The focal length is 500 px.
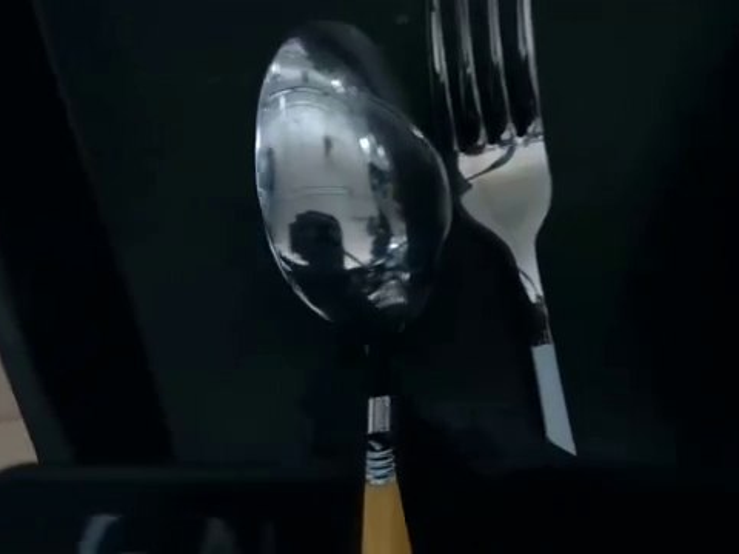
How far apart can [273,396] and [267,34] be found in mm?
85

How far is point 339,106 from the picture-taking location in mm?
92

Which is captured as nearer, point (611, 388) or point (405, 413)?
point (405, 413)

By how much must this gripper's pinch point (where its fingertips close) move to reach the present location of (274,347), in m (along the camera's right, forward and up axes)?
(-0.026, 0.012, 0.003)

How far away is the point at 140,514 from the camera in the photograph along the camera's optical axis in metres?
0.03

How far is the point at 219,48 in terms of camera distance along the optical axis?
10.7cm

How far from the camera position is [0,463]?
0.437 ft

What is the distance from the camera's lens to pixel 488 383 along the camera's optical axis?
0.378 ft

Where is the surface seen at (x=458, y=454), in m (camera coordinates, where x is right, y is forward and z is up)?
(0.011, 0.063, -0.022)

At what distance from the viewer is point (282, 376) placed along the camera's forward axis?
12.3 centimetres

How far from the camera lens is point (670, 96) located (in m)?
0.11

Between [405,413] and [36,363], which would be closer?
[405,413]

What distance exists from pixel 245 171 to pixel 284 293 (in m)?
0.03

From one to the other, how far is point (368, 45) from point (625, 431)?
0.348 feet

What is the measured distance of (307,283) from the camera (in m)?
0.10

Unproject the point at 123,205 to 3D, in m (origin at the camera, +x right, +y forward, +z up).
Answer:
(-0.058, 0.115, 0.017)

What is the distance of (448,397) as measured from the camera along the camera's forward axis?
7.8cm

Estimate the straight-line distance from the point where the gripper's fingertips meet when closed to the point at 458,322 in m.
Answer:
0.02

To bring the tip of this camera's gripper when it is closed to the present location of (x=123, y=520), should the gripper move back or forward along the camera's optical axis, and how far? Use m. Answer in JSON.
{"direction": "back", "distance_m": 0.077}

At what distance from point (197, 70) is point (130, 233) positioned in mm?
41

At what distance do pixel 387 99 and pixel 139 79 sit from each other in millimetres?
58

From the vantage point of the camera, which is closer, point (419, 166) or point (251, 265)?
point (419, 166)

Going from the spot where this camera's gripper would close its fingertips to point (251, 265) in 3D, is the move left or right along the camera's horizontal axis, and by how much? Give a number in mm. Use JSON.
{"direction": "left", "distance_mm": 31}

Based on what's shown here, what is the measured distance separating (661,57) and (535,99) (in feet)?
0.10

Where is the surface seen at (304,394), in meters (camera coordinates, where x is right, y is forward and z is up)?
(-0.017, 0.124, -0.030)
